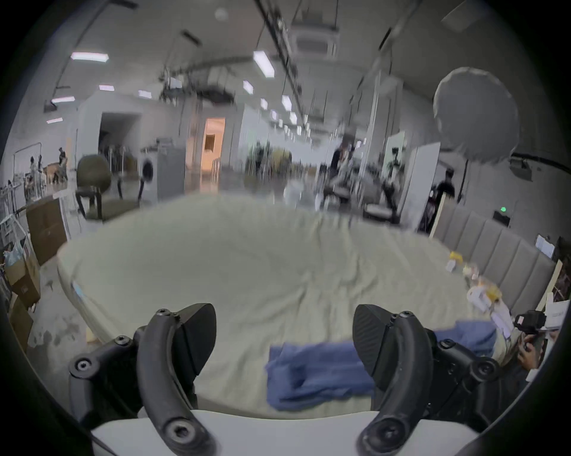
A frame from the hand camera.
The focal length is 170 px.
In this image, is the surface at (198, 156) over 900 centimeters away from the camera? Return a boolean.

False

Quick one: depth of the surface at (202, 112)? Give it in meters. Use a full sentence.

In this image, the depth of the surface at (202, 112) is roughly 5.746 meters.

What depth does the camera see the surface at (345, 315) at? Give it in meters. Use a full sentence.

Seen from the camera, the surface at (345, 315) lies at a depth of 0.347 meters.

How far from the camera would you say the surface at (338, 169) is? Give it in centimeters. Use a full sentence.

The distance from the camera to the surface at (338, 169) is 428.0 centimeters.

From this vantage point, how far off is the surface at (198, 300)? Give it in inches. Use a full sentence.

The camera sees the surface at (198, 300) at a depth of 12.5 inches.

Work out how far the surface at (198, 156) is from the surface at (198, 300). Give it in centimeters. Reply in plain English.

Straight-line distance, the surface at (198, 156) to the surface at (198, 300): 798.4 centimeters.

